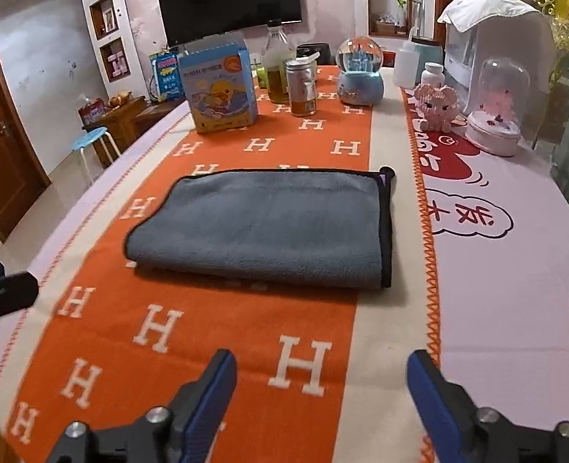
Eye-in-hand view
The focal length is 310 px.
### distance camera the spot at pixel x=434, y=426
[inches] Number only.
3

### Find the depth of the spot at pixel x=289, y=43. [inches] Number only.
23

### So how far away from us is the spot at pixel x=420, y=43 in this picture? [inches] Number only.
25

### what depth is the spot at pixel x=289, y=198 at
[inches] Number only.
14

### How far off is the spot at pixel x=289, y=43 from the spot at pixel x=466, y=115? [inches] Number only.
16

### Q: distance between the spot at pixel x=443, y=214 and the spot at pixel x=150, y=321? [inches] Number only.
14

